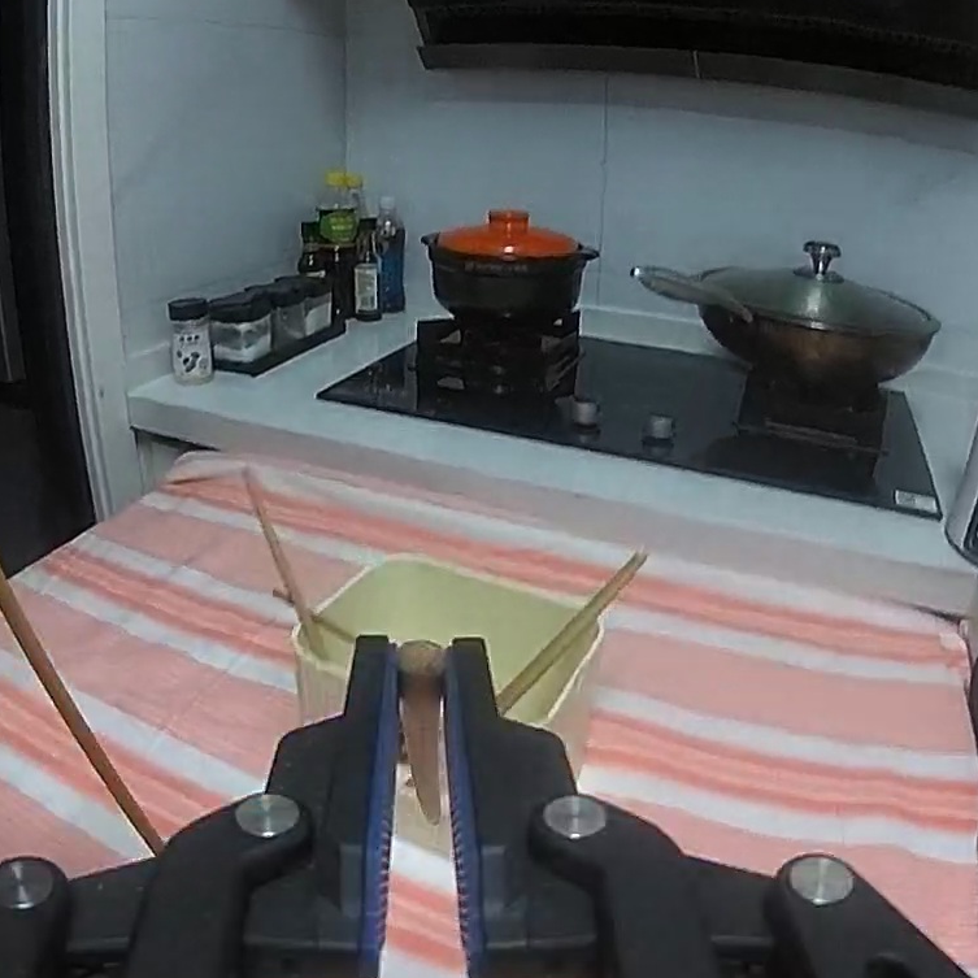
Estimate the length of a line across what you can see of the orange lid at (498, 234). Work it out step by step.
True size ≈ 16.7 cm
Opposite edges: (439, 234), (564, 234)
Size in the image = 564 - 439 = 125 px
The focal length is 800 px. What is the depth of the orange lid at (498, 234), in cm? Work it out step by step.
Depth = focal length · true size / size in the image = 800 · 16.7 / 125 = 106.9 cm
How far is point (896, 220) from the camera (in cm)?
101.1
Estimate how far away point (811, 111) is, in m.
1.017
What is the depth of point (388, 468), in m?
0.859
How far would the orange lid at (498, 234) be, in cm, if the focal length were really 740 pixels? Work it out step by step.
Depth = focal length · true size / size in the image = 740 · 16.7 / 125 = 98.9 cm
